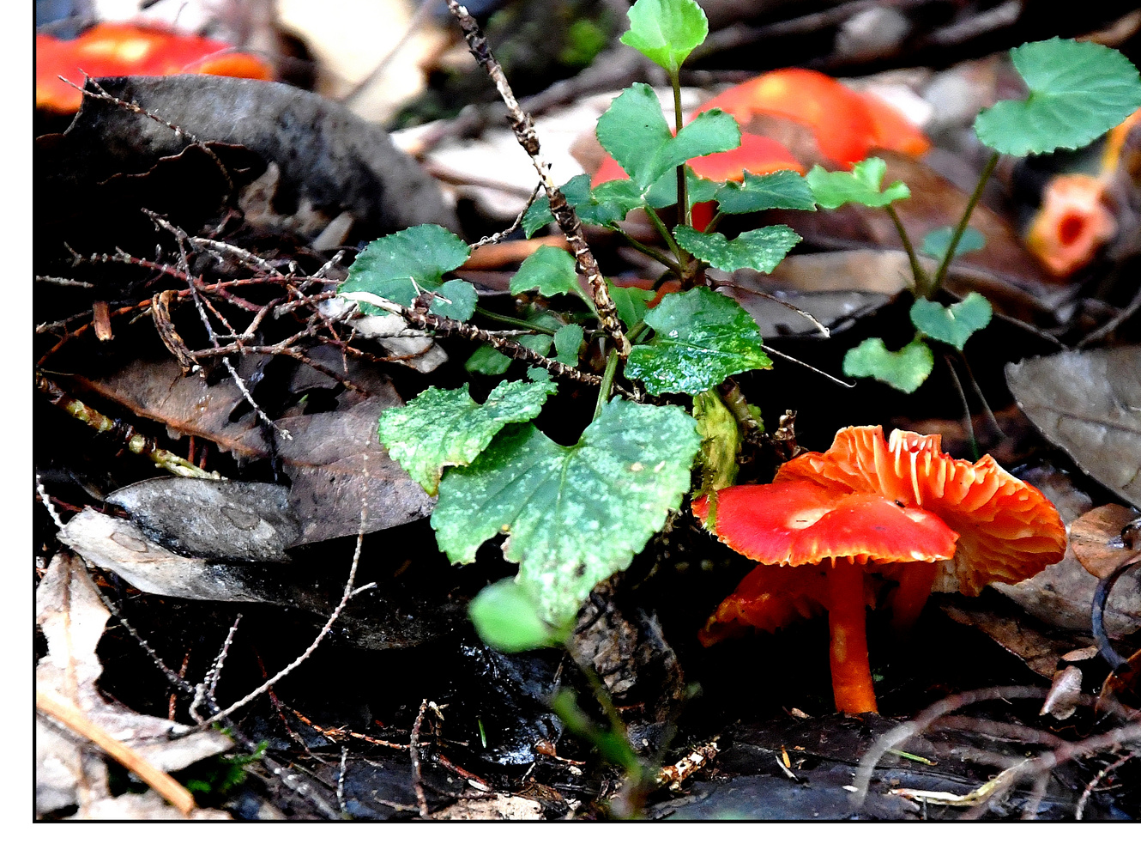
[request] Could you figure out which of the green seedling @ (1006, 128) and the branching twig @ (542, 169) is farther away?
[reply] green seedling
[request] Could you figure out which of point (561, 25) and point (383, 186) is farther away?
[reply] point (561, 25)
[request] Could you figure out which of point (683, 545) and the blurred orange mushroom cap @ (131, 60) is farther away?
[reply] blurred orange mushroom cap @ (131, 60)
[request] Could you estimate how far the curled dry leaf @ (268, 130) is from the camera in millimeters? Number only.
[reply] 201
[request] please estimate depth for point (347, 203)
Measure in millimeters. Number only.
[reply] 209
